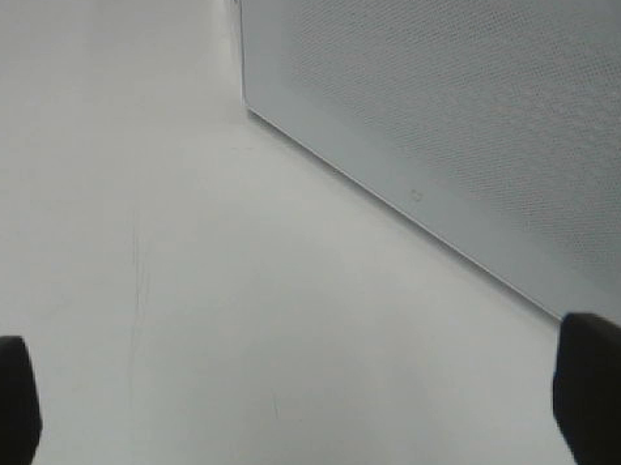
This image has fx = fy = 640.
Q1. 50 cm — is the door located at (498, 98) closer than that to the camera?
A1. yes

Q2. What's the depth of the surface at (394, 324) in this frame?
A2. 43 cm

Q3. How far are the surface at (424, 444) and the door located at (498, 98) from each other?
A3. 20 cm

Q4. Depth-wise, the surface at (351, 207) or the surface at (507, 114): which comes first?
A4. the surface at (507, 114)

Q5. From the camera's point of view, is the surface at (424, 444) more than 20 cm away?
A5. yes

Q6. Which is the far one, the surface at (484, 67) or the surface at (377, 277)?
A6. the surface at (377, 277)

